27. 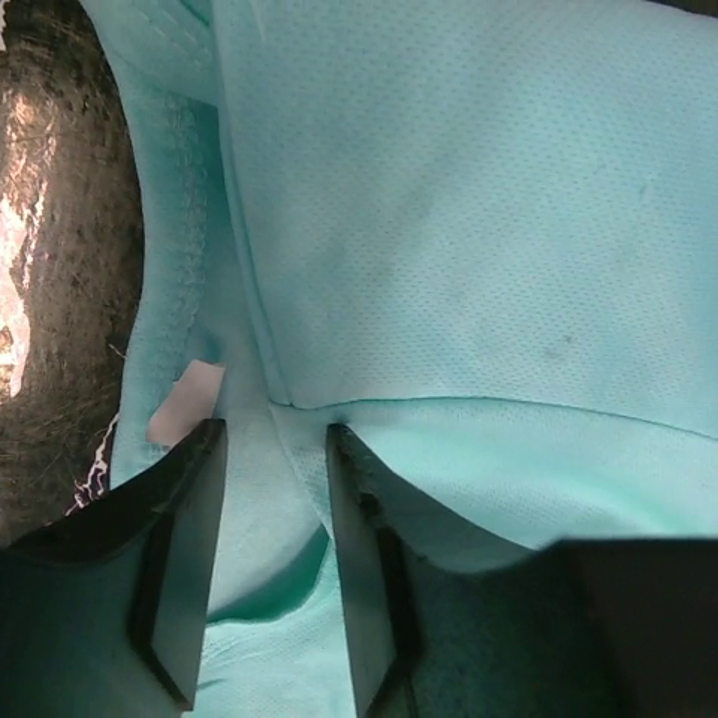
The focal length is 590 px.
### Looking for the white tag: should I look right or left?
left

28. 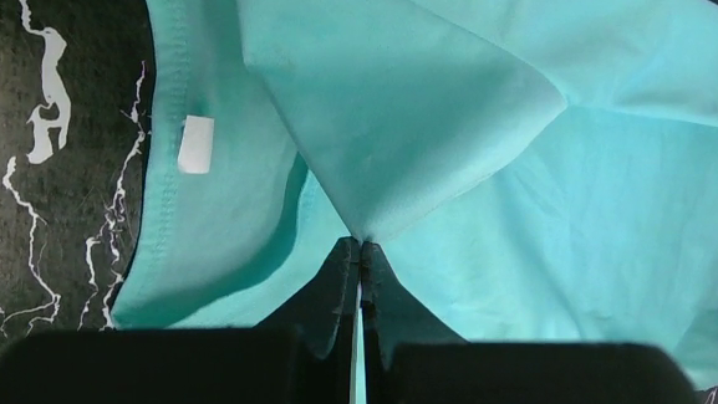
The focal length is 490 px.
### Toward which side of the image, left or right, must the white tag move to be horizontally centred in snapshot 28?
right

